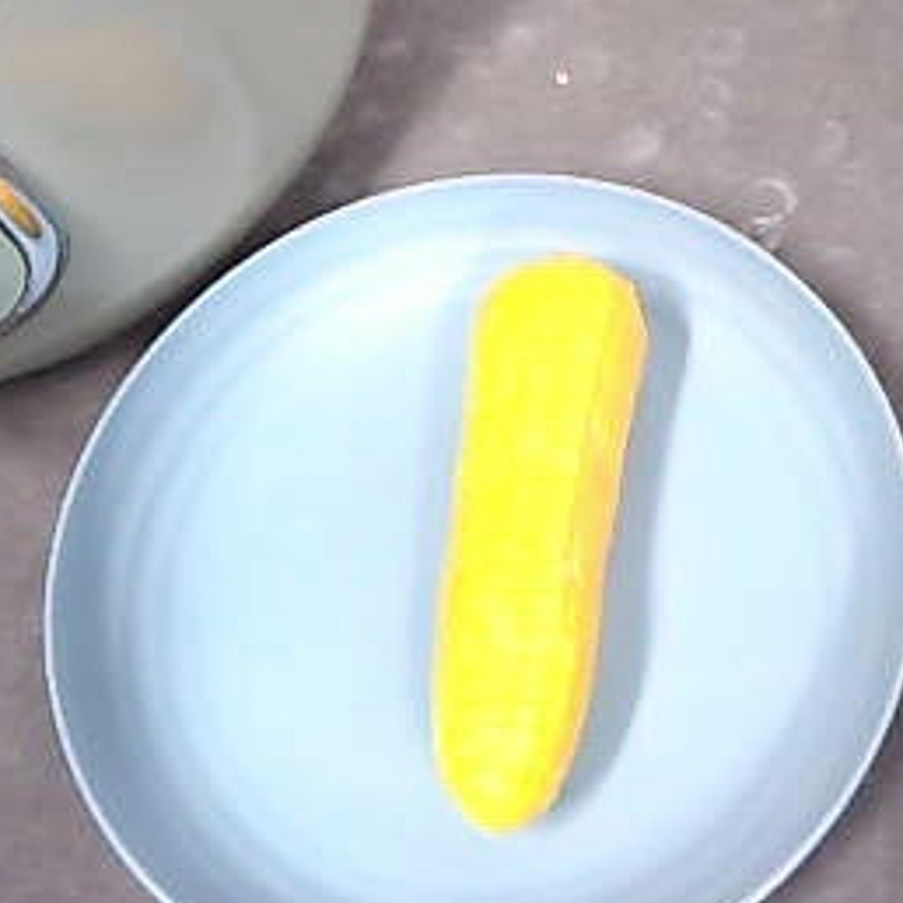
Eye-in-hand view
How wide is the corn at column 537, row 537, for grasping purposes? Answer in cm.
About 3.6 centimetres.
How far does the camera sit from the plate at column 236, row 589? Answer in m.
Maybe 0.382 metres.
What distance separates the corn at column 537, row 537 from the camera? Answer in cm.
34.1 centimetres or so.
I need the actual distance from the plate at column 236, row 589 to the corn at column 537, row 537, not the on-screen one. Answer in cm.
Around 8.4 centimetres.
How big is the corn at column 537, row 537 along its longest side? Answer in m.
Somewhere around 0.132 metres.
